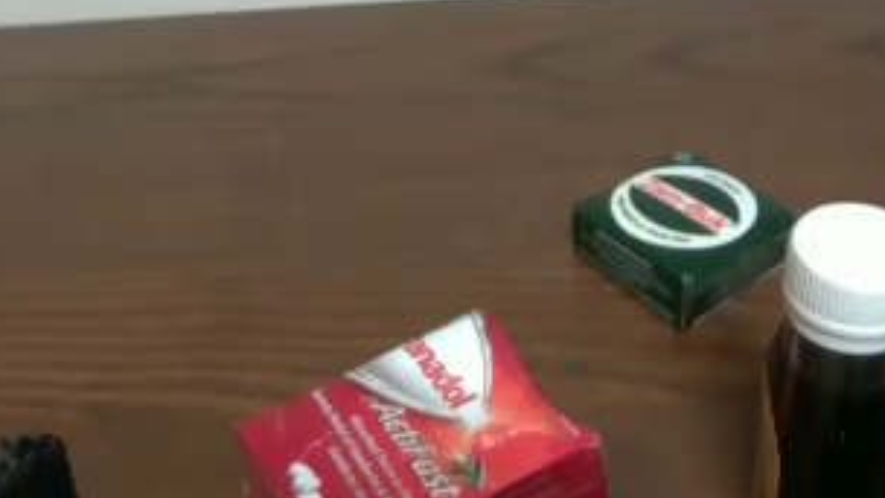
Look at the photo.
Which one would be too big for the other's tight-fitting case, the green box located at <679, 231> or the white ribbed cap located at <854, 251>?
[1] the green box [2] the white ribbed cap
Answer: [1] the green box
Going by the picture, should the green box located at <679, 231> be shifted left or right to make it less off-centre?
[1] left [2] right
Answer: [1] left
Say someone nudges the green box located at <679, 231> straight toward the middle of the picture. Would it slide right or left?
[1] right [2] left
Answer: [2] left
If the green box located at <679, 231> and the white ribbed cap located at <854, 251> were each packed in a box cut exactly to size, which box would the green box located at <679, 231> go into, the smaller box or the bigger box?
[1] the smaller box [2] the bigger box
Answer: [2] the bigger box
